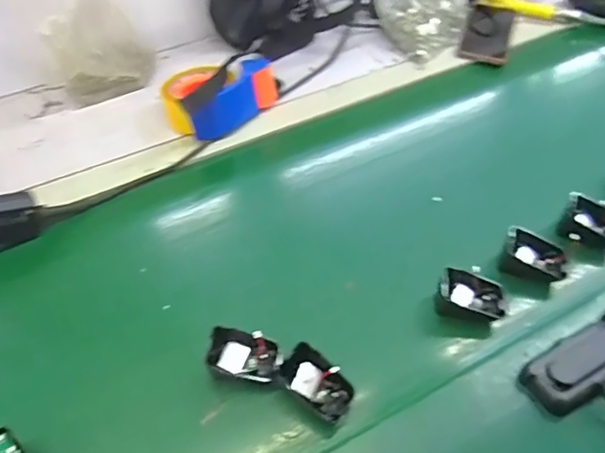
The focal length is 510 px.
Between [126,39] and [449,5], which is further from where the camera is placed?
[449,5]

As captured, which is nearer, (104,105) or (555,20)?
(104,105)

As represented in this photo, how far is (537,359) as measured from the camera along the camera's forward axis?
0.480m

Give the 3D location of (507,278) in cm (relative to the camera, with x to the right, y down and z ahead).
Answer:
(23.0, 5.8, 58.2)

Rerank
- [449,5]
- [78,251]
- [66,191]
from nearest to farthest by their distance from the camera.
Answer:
[66,191], [78,251], [449,5]

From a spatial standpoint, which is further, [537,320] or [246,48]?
[246,48]

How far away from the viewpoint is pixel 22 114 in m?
0.724

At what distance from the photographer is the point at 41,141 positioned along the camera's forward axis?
0.694 m

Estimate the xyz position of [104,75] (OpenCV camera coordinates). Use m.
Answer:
(-0.293, -0.223, 0.744)

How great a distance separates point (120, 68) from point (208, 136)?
0.214 metres

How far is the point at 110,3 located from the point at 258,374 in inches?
21.94

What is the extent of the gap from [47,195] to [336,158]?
367 mm

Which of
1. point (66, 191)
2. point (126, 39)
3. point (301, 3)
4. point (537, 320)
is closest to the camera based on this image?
point (537, 320)

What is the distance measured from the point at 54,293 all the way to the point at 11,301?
5.1 centimetres

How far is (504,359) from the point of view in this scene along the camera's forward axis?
0.503 metres

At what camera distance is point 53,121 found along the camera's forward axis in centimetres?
71.7

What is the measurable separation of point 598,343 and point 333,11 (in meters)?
0.660

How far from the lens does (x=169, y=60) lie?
32.95 inches

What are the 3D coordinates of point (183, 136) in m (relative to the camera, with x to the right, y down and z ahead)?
(-0.164, -0.124, 0.698)

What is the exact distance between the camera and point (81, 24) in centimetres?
68.4

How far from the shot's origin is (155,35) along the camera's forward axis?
3.523ft

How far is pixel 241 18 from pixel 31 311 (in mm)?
549

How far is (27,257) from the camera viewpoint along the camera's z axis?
64.4 cm
